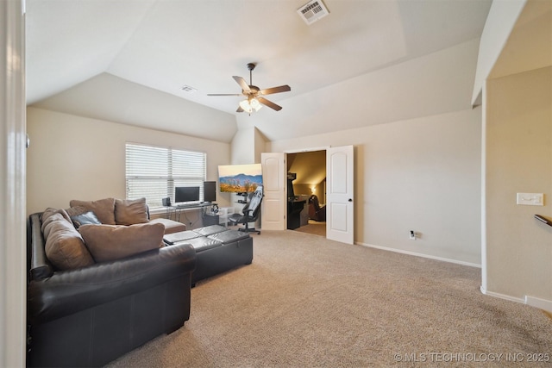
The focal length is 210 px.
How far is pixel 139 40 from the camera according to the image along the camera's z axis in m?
2.61

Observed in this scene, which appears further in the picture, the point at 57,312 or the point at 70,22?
the point at 70,22

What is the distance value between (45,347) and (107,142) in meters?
3.89

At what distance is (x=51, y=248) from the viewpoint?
4.59ft

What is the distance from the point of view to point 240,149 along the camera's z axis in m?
5.99

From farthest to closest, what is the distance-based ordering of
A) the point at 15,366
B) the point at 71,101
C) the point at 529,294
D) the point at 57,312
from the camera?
the point at 71,101
the point at 529,294
the point at 57,312
the point at 15,366

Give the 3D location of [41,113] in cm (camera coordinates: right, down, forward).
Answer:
(-385, -116, 339)

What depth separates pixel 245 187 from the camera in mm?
5469

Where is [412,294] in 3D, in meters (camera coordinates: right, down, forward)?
(1.60, 1.29, 2.41)

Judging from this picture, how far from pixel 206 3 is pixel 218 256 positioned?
2877 millimetres

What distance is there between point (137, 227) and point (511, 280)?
3.80 meters

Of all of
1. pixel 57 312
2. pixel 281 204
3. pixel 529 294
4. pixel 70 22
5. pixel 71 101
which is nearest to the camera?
pixel 57 312

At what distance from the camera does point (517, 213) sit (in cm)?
220

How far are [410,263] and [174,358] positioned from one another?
3411 mm

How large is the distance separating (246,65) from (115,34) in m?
1.59

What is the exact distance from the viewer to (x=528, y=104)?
85.2 inches

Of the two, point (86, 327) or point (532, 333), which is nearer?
point (86, 327)

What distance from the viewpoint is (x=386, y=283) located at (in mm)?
2678

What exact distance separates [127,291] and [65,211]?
2378 millimetres

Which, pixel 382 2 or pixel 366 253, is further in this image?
pixel 366 253

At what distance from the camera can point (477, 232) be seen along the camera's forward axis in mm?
3178

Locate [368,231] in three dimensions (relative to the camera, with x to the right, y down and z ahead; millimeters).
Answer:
(1889, 967, 4207)

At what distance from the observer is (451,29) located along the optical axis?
241cm
